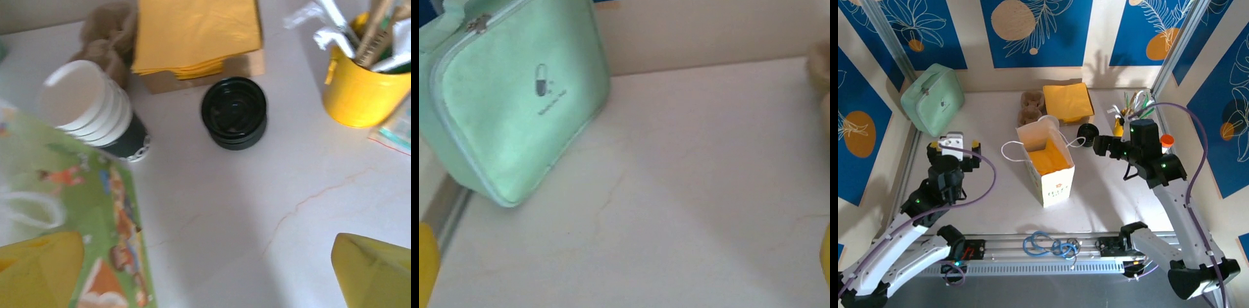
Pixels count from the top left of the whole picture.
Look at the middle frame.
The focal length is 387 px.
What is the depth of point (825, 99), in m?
0.439
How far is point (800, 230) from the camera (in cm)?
39.6
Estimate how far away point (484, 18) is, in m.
0.387
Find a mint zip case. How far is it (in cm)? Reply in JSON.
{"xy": [504, 83], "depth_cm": 42.1}
